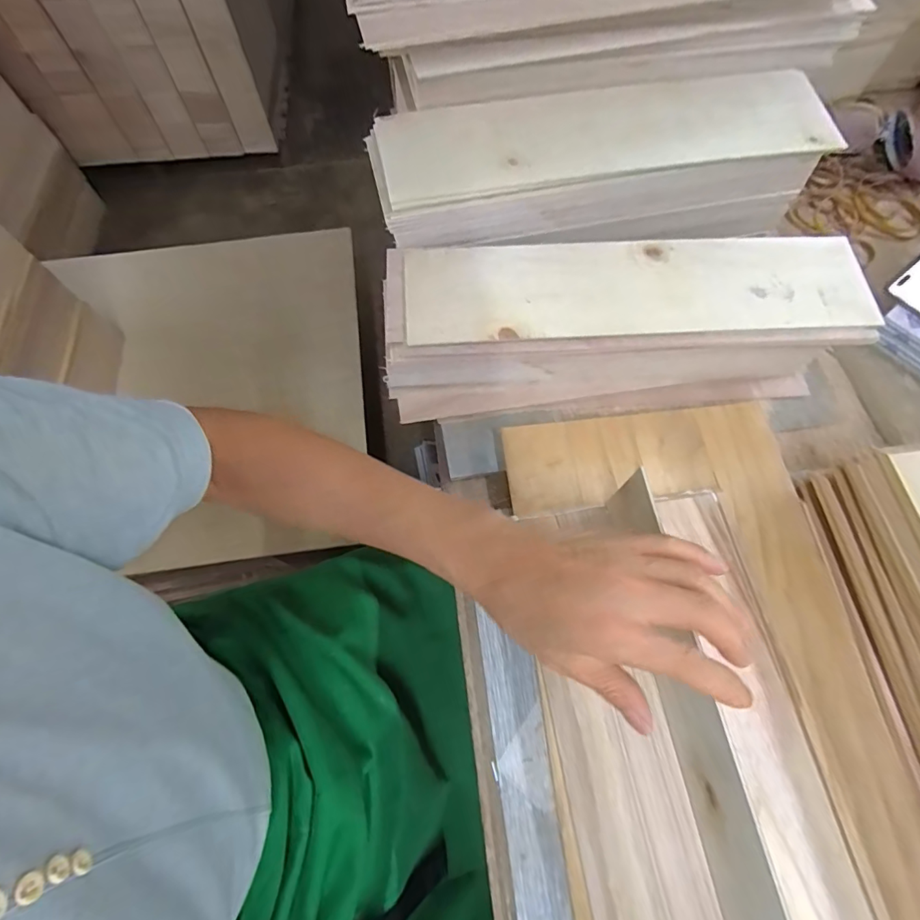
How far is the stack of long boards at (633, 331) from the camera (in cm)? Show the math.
Edges: (386, 337), (877, 303)
True size ≈ 44.2 cm
Apparent size = √((877 − 386)² + (337 − 303)²) = 492 px
Focal length ≈ 480 px
Distance = focal length × true size / apparent size = 480 × 44.2 / 492 = 43.1 cm
